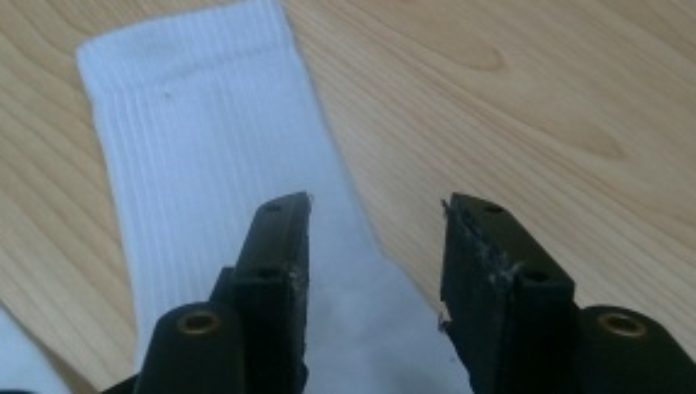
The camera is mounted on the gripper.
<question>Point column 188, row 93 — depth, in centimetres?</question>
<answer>Around 17.6 centimetres.</answer>
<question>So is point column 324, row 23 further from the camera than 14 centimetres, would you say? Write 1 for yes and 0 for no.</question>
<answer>1</answer>
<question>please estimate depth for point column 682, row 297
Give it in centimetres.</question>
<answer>Roughly 16.3 centimetres.</answer>
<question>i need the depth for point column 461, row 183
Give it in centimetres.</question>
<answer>17.2 centimetres or so.</answer>
